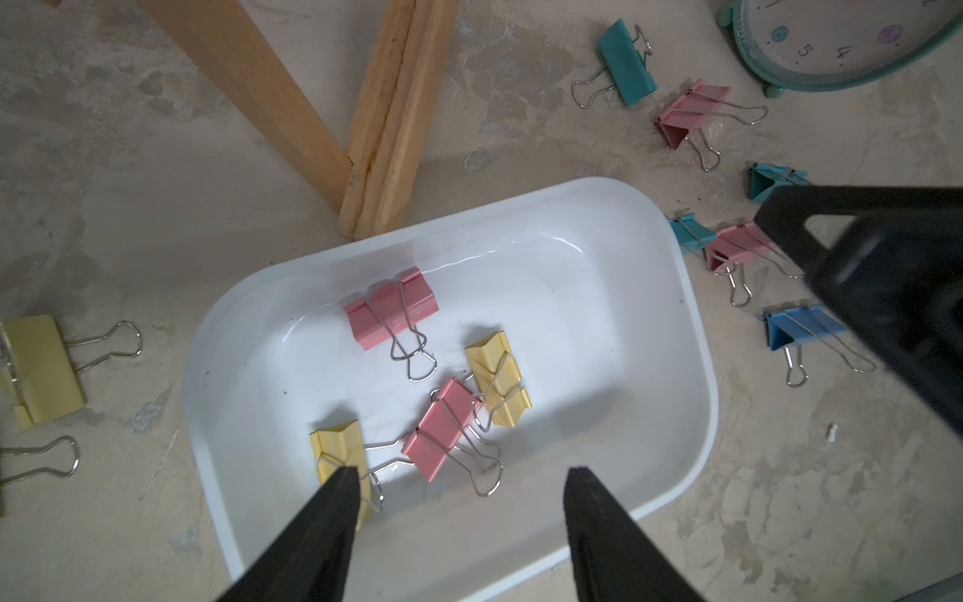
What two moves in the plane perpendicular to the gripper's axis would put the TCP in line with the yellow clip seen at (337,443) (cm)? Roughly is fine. Go 7 cm to the left and 6 cm down.
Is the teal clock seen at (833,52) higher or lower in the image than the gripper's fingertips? The teal clock seen at (833,52) is higher in the image.
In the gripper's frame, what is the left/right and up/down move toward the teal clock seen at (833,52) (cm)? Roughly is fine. To line the gripper up with the teal clock seen at (833,52) in its own frame, it should move 26 cm to the right and 12 cm up.
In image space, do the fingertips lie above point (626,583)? Yes.
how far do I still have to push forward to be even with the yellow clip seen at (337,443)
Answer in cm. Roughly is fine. 7 cm along the approach axis.
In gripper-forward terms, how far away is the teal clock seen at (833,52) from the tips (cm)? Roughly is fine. 22 cm or so.
